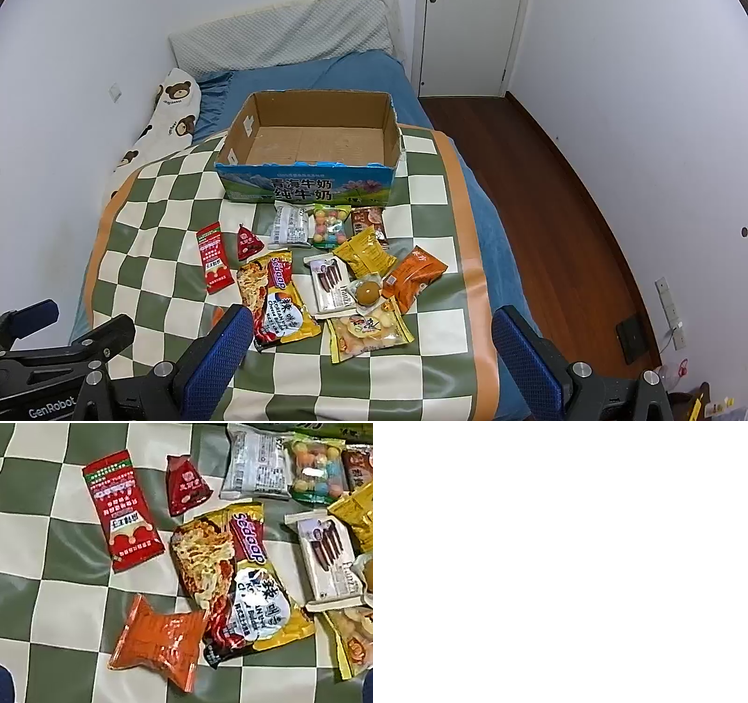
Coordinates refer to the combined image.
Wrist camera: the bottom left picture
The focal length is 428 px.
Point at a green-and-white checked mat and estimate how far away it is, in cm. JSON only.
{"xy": [17, 458], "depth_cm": 55.6}
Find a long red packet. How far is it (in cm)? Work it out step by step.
Pixel: (120, 509)
Edge pixels: (99, 519), (145, 502)
Size in the image = √((145 - 99)² + (519 - 502)²) = 49 px
Actual size ≈ 6.1 cm
Distance from the camera = focal length × actual size / size in the image = 428 × 6.1 / 49 = 53.3 cm
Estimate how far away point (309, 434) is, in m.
0.558
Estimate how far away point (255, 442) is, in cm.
54.0
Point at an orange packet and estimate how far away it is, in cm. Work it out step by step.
Pixel: (160, 643)
Edge pixels: (123, 629), (200, 654)
Size in the image = √((200 - 123)² + (654 - 629)²) = 81 px
Actual size ≈ 8.9 cm
Distance from the camera = focal length × actual size / size in the image = 428 × 8.9 / 81 = 47.0 cm
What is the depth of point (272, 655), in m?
0.463
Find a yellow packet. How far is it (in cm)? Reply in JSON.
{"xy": [369, 514], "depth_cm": 50.4}
